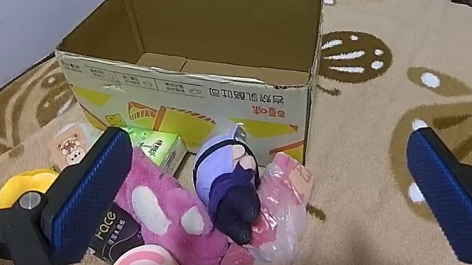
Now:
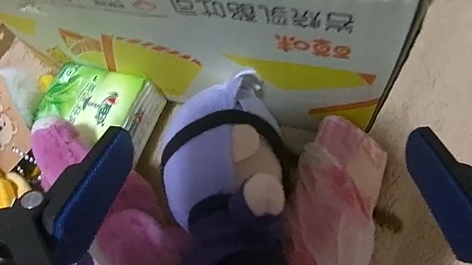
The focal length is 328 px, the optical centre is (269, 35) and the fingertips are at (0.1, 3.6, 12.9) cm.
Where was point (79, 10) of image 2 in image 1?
[152, 91]
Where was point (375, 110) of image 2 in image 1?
[304, 150]
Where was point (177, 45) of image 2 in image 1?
[205, 112]
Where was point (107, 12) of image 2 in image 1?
[171, 94]
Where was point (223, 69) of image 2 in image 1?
[226, 126]
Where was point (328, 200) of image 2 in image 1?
[278, 189]
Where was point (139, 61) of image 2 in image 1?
[177, 124]
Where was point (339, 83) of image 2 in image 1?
[282, 132]
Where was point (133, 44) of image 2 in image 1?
[180, 112]
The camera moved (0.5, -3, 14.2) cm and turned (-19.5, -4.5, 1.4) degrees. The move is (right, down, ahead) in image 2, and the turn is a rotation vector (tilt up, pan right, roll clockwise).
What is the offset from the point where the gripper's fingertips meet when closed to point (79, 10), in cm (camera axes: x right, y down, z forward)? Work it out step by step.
Same point in image 1: (152, 91)
Lens distortion: too large to triangulate
Estimated depth ~ 12.1 cm
Right of the camera ~ -8.0 cm
Down from the camera ~ -1.1 cm
From the fingertips = (right, down, depth) - fingertips = (-8.0, -1.1, 12.1) - (0.1, 3.6, 12.9) = (-8.1, -4.7, -0.8) cm
Between the fingers? no
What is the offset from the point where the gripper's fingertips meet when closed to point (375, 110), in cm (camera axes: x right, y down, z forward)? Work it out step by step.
Same point in image 1: (304, 150)
Lens distortion: small
Without the rotation = (304, 150) rotated by (19.5, 4.5, -1.4) degrees = (329, 33)
Parallax in y = 33 - 110 = -77 px
Pixels from centre = 33 - 35 = -2 px
Depth = (focal length * move down - pixels from centre * move ahead) / parallax = (328 * (-3) - (-2) * 14.2) / (-77) = (-984 - (-28.4)) / (-77) = -955.6 / (-77) = 12.4 cm
Right of the camera ~ 4.3 cm
Down from the camera ~ 3.0 cm
From the fingertips = (right, down, depth) - fingertips = (4.3, 3.0, 12.4) - (0.1, 3.6, 12.9) = (4.2, -0.6, -0.5) cm
Between the fingers? maybe
